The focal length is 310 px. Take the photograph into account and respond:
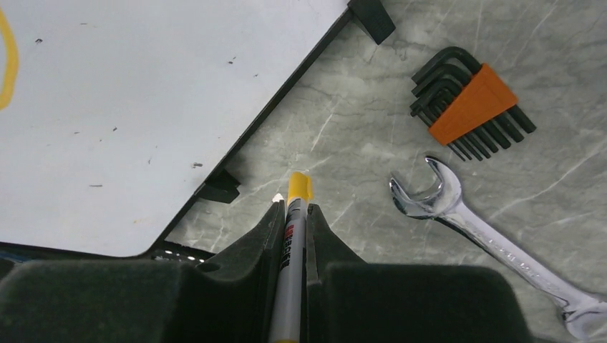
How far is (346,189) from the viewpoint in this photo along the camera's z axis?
23.5 cm

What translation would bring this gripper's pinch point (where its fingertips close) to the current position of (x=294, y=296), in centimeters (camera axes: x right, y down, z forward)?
(0.2, 1.6, -6.5)

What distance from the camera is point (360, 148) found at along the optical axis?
22.0cm

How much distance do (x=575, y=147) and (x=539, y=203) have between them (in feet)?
0.144

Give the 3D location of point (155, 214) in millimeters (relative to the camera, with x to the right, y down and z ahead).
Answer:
(-113, 33, 227)

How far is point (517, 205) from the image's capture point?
0.727 feet

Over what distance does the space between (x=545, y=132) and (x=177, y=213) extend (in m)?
0.260

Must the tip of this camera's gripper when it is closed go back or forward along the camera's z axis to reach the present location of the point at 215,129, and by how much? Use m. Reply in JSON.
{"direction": "forward", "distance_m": 0.040}

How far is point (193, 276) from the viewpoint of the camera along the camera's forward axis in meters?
0.034

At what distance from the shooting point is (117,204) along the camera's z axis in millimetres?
210

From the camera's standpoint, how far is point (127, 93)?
0.520 feet

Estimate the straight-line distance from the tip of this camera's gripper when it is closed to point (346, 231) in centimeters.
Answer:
11.2

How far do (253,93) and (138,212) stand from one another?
12.4 centimetres

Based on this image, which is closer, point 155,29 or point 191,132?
point 155,29

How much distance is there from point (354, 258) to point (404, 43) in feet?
0.505

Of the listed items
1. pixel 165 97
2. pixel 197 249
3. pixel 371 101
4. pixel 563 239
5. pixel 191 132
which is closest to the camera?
pixel 165 97

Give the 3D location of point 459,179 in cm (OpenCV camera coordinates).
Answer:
(10.7, 0.7, 21.8)

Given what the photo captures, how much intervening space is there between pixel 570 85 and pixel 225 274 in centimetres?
22.5

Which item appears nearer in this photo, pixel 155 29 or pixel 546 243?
pixel 155 29

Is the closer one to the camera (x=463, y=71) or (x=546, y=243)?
(x=463, y=71)

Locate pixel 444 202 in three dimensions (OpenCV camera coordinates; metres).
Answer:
(0.097, 0.023, 0.220)

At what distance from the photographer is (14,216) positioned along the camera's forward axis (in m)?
0.192

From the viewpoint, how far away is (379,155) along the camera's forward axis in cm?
22.0

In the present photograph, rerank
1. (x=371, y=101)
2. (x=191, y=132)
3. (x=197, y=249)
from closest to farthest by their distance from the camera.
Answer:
(x=191, y=132), (x=371, y=101), (x=197, y=249)

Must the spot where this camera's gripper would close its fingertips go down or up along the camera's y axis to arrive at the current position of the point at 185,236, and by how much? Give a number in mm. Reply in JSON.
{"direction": "down", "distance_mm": 41}

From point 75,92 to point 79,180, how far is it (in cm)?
6.3

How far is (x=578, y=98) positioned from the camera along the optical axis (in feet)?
0.616
